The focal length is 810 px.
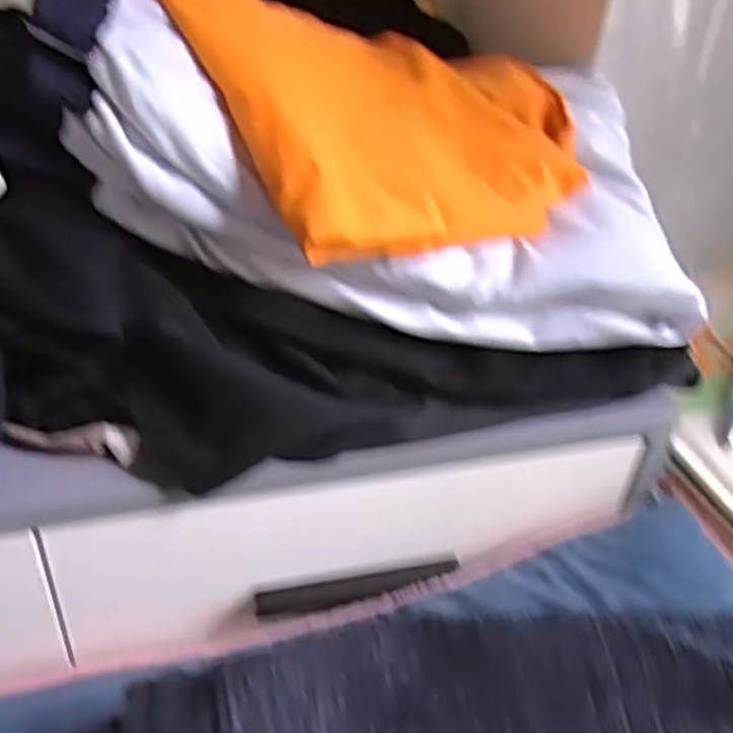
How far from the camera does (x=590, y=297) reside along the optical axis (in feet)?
1.672

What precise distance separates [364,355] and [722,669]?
24.7 centimetres

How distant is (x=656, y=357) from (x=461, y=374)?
12.7 centimetres

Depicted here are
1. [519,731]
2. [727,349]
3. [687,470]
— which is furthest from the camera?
[727,349]

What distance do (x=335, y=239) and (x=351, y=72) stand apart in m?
0.185

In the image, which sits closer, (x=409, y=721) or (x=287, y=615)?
(x=409, y=721)

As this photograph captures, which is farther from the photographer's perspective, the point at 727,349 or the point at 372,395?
the point at 727,349

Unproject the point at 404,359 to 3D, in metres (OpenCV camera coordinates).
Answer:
(0.023, -0.004, 0.493)

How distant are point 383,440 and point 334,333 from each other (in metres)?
0.072

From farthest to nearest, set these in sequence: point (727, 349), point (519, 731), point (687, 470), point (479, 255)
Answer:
point (727, 349) → point (687, 470) → point (479, 255) → point (519, 731)

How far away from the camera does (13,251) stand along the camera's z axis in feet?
1.358

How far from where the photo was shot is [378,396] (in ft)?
1.585

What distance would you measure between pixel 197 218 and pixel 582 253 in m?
0.235

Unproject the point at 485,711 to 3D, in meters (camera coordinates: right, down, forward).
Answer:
(0.057, 0.167, 0.396)

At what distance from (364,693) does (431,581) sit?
0.484ft

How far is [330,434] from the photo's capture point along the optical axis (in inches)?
18.20

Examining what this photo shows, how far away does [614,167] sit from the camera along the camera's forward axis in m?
0.575

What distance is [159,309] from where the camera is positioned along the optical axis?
442 millimetres

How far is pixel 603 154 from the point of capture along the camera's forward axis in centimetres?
57.4

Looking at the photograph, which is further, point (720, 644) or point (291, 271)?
point (291, 271)

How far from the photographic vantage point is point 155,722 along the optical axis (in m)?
0.370

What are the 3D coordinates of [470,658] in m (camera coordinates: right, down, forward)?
(0.052, 0.146, 0.407)

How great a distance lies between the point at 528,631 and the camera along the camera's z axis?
409 millimetres
